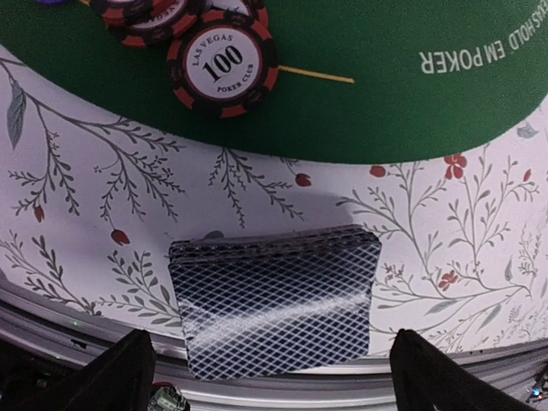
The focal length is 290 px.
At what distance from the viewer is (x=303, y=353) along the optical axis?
11.7 centimetres

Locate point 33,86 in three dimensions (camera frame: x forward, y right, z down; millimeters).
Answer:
(90, -103, -50)

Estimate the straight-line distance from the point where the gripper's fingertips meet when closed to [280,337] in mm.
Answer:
21

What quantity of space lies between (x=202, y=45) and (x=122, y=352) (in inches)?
4.11

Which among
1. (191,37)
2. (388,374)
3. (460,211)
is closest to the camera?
(191,37)

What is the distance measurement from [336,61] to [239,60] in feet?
0.138

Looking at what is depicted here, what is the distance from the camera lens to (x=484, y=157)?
13.8 centimetres

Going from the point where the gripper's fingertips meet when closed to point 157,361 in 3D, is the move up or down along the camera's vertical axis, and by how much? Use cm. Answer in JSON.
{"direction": "down", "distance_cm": 4.1}

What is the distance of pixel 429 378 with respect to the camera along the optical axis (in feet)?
0.214

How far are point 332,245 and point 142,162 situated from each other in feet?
0.275

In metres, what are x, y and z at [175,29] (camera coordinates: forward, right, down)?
(0.084, -0.033, -0.059)

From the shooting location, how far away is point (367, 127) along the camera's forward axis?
0.120 metres

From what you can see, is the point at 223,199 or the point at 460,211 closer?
the point at 223,199

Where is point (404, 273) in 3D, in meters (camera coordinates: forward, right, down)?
(0.151, 0.075, 0.041)

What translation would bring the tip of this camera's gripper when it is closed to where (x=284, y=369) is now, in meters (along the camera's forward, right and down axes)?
(0.021, 0.005, 0.022)

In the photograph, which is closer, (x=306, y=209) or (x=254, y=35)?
(x=254, y=35)

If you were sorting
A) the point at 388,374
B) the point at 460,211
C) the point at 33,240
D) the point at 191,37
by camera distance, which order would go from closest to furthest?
the point at 191,37, the point at 33,240, the point at 460,211, the point at 388,374

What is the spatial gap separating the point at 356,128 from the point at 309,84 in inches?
1.09

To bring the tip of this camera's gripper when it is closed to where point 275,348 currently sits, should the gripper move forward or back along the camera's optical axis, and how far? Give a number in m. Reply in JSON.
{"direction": "forward", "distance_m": 0.020}

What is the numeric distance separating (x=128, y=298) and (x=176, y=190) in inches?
2.45

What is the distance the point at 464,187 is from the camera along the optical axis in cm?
14.1

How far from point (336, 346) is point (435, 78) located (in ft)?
0.443

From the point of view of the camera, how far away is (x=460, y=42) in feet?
0.372

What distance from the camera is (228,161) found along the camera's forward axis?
116 millimetres

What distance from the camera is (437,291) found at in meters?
0.162

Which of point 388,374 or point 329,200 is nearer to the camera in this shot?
point 329,200

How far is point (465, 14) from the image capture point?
0.109m
